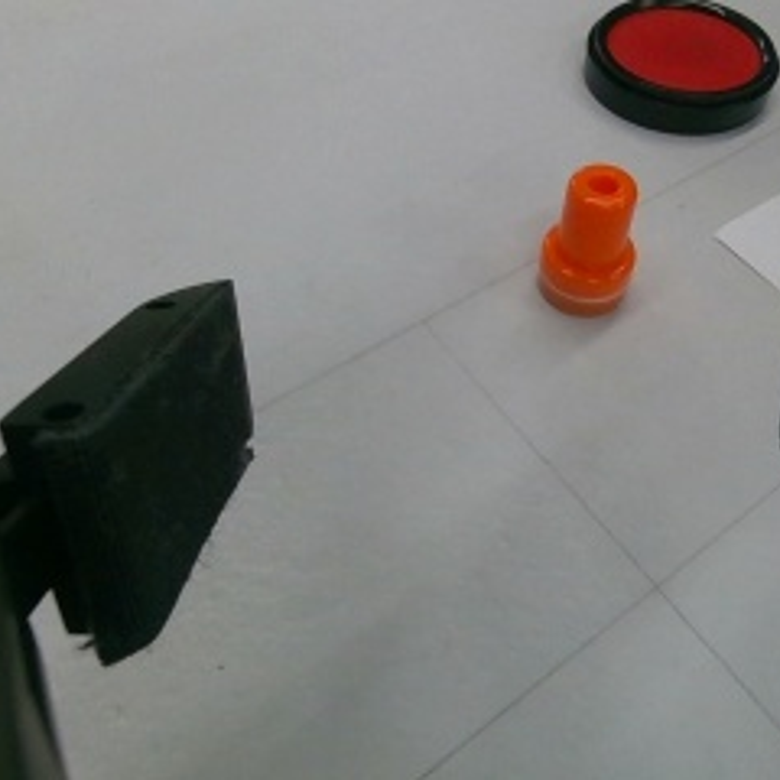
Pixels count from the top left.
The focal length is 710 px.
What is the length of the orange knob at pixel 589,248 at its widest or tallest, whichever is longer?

close to 39 millimetres

